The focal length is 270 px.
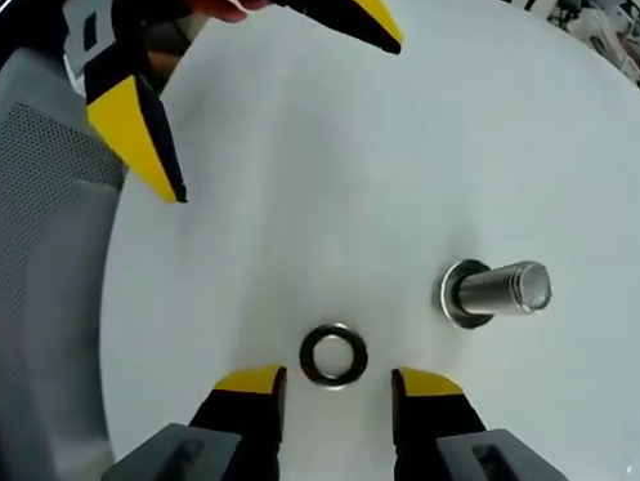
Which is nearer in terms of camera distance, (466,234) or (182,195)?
(182,195)

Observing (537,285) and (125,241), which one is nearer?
(537,285)

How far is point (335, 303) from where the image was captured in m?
0.14

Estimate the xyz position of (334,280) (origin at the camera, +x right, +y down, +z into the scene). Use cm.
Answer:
(0.7, 2.1, 14.1)

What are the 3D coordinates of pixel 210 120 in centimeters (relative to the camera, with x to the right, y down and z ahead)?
(-8.0, -8.7, 17.4)

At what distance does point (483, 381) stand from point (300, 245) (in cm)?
13.1

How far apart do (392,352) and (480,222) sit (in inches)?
3.58

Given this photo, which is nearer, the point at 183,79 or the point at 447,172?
the point at 447,172

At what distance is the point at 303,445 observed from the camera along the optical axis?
12.1cm

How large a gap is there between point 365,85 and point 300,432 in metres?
0.22

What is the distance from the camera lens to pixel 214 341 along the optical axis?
5.45 inches

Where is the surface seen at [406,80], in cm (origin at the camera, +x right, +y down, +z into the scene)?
(6.2, -11.9, 17.0)

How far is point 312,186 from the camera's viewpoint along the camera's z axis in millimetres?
155

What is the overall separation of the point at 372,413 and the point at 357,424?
0.01 meters

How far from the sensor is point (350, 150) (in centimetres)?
15.8

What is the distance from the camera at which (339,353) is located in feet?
0.43

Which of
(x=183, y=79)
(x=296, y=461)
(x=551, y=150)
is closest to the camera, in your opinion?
(x=296, y=461)

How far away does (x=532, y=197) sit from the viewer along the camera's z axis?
0.467 feet

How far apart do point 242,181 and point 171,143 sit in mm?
79

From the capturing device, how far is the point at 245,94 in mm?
177

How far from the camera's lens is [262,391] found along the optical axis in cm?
8.3

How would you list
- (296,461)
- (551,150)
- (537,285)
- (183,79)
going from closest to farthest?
(537,285)
(296,461)
(551,150)
(183,79)

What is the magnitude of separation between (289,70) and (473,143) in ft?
0.47
